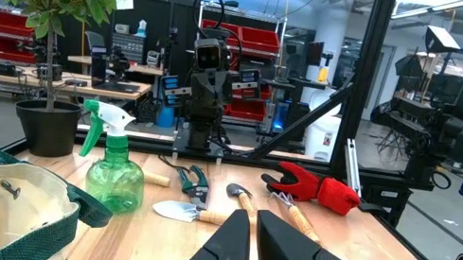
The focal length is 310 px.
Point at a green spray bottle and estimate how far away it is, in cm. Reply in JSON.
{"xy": [115, 175], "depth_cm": 45.3}
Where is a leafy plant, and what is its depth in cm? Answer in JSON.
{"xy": [45, 24], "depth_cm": 56.1}
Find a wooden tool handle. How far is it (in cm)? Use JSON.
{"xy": [295, 212], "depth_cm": 52.4}
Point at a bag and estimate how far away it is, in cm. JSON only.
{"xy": [3, 211], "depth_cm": 25.9}
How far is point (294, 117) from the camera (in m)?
4.191
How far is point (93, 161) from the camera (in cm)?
64.8
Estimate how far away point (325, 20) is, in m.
4.444
